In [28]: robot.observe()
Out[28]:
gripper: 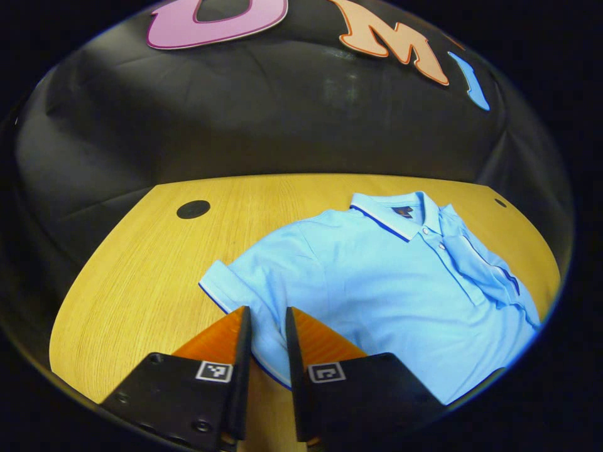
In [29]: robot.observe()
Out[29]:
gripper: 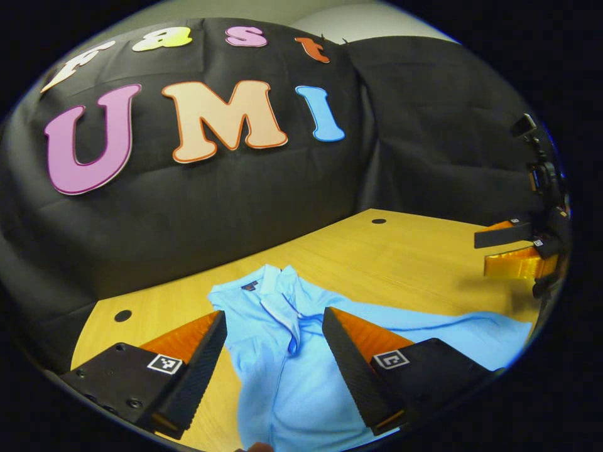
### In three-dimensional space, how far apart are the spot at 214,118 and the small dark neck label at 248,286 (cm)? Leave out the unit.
48.3

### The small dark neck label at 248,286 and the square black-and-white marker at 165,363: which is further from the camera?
small dark neck label

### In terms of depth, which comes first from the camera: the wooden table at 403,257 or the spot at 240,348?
spot at 240,348

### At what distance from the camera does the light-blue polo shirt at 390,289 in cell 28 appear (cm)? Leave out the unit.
16.5

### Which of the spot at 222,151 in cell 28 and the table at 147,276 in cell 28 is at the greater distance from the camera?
spot at 222,151 in cell 28

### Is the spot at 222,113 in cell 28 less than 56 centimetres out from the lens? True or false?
True

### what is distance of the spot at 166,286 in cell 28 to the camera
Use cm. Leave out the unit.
15.1

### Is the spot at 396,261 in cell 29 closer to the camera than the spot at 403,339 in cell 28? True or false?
False

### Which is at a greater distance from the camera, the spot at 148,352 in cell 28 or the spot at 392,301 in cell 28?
spot at 392,301 in cell 28

